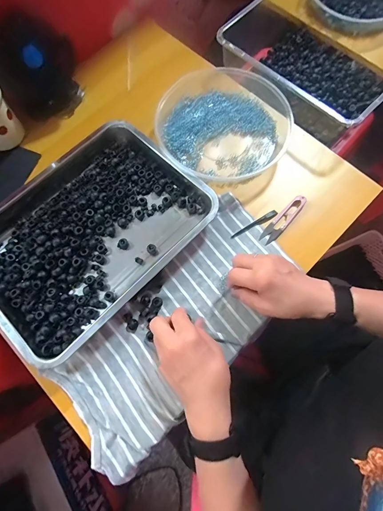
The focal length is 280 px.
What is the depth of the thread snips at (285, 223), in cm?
45.4
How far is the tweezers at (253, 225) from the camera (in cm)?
45.5
